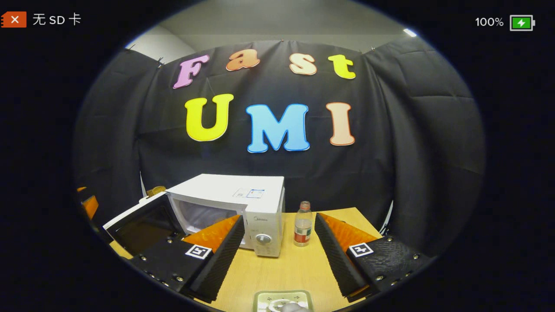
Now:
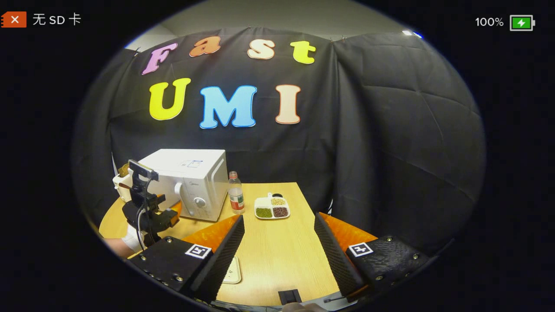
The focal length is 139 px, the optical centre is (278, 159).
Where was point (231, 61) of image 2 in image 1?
[275, 77]
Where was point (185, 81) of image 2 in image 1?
[227, 97]
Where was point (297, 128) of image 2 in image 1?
[351, 149]
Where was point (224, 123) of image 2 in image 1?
[276, 146]
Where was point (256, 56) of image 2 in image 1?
[299, 71]
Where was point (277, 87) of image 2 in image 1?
[328, 105]
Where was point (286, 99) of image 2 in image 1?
[338, 118]
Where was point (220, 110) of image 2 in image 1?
[270, 132]
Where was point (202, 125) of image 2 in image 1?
[250, 148]
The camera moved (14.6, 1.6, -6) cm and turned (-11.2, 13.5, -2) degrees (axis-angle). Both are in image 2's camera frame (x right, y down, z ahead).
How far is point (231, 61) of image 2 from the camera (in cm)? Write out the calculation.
Match in image 1: (275, 77)
Lens distortion: too large to triangulate
Estimated depth ≈ 62.3 cm
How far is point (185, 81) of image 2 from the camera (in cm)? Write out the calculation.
Match in image 1: (227, 97)
Lens distortion: too large to triangulate
Estimated depth ≈ 58.7 cm
